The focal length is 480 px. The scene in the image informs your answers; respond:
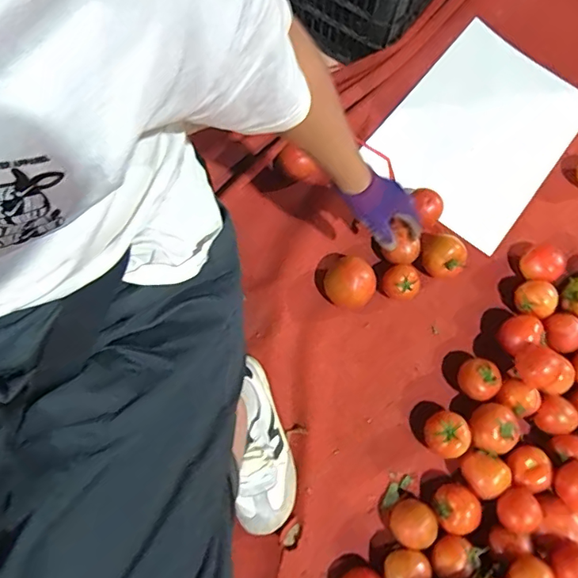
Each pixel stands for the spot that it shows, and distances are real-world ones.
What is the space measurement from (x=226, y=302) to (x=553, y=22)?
1.05m

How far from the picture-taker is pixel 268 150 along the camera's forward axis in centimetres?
83.8

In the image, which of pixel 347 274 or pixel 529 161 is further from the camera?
pixel 529 161

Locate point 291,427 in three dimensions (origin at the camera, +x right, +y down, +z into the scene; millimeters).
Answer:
(4, 211, 733)

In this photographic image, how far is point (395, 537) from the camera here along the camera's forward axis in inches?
27.36

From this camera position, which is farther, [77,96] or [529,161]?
[529,161]

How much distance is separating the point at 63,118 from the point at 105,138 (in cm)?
2.0

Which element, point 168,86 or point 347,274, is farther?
point 347,274

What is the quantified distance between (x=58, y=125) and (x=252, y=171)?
2.140 feet

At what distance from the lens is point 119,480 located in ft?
1.24

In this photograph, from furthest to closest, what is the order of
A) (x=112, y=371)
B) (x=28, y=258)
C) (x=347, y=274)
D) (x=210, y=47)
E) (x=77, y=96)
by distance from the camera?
(x=347, y=274)
(x=112, y=371)
(x=28, y=258)
(x=210, y=47)
(x=77, y=96)

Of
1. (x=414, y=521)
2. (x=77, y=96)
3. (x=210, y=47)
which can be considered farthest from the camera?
(x=414, y=521)

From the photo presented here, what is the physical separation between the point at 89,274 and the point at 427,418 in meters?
0.58

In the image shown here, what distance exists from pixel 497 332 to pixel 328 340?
27.0cm

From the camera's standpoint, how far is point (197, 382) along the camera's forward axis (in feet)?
1.37

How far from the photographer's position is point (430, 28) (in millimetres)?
944

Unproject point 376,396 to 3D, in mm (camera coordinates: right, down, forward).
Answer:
(140, 171, 769)

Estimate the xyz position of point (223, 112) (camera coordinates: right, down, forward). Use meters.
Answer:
(-0.040, -0.109, 0.298)

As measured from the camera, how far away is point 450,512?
0.67m

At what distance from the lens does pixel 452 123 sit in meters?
1.06

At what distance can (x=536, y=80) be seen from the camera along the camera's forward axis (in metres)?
0.98

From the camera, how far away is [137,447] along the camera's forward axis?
38.8 cm

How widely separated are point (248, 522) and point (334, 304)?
13.66 inches
